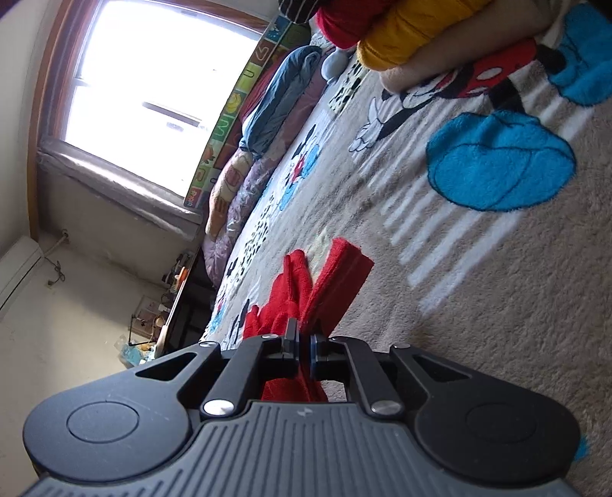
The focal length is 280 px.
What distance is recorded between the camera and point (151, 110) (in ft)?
4.997

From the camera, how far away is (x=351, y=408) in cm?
5.7

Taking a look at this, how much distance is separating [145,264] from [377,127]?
7.730 feet

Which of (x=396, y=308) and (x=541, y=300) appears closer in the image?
(x=541, y=300)

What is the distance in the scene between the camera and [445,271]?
14.9 cm

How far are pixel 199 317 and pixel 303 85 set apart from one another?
2.030 m

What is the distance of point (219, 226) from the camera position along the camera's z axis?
5.039 feet

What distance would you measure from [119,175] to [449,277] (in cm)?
214.9

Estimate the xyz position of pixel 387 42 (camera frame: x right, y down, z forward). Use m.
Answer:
(0.082, -0.211, 0.210)

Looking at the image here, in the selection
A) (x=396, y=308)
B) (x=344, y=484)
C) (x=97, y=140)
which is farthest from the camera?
(x=97, y=140)

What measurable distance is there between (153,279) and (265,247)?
6.789 ft

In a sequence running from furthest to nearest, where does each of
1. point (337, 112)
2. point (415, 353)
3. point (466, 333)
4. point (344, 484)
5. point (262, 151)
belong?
point (262, 151), point (337, 112), point (466, 333), point (415, 353), point (344, 484)

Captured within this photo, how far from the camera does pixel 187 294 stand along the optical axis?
226.0 centimetres

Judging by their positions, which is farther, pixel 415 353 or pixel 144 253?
pixel 144 253

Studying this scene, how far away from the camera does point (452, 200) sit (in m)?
0.163

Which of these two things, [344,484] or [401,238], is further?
[401,238]

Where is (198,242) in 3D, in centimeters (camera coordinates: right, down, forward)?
(-76.7, -11.6, 199.6)

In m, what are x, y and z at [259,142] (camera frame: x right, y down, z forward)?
(-0.192, -0.513, 1.176)

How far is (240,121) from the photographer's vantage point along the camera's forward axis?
1512 mm

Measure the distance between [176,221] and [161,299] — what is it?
26.63 inches

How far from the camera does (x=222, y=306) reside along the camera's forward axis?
0.991 m

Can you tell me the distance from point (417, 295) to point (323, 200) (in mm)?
262

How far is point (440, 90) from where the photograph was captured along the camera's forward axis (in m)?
0.216
